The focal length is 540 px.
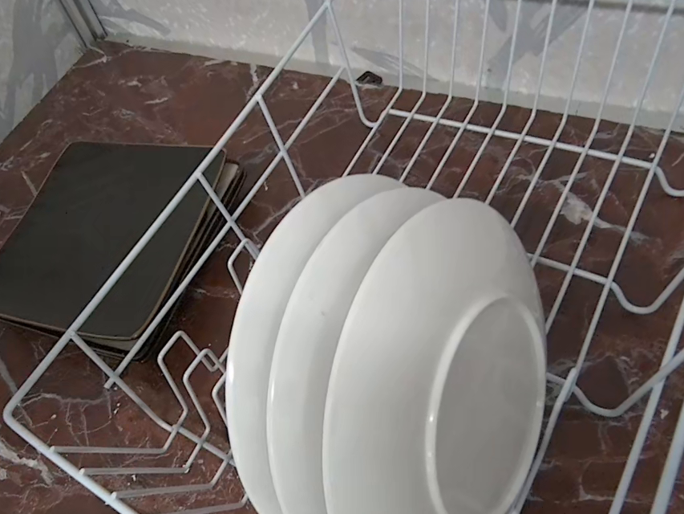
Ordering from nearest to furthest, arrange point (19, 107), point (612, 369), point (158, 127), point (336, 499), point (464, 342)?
point (336, 499), point (464, 342), point (612, 369), point (158, 127), point (19, 107)

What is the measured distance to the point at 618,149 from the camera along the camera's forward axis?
0.50 meters

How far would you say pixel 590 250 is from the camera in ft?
1.45

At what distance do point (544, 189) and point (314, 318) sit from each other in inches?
12.50

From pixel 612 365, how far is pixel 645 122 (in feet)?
0.76

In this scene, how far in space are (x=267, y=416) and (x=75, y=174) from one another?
424mm

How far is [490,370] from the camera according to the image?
0.875 ft

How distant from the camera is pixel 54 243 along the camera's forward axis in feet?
1.63

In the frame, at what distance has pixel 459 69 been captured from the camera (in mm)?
600

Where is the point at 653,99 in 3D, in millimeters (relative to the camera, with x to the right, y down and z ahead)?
(271, -125, 523)

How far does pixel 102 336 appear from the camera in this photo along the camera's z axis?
1.379ft

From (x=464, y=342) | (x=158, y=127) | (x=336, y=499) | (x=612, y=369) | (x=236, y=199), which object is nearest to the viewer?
(x=336, y=499)

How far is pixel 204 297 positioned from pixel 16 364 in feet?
0.61

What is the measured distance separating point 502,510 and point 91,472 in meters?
0.22

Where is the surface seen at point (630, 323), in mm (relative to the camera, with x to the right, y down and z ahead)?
(202, 47, 400)

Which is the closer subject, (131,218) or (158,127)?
(131,218)

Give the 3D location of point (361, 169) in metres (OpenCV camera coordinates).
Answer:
(0.015, -0.076, 0.539)

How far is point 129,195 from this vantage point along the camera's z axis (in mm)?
513

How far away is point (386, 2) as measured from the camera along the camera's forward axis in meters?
0.59

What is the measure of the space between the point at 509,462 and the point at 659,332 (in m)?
0.17

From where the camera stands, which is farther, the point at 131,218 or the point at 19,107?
the point at 19,107

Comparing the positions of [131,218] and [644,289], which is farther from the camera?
[131,218]

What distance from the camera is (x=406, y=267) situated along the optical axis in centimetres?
24.0
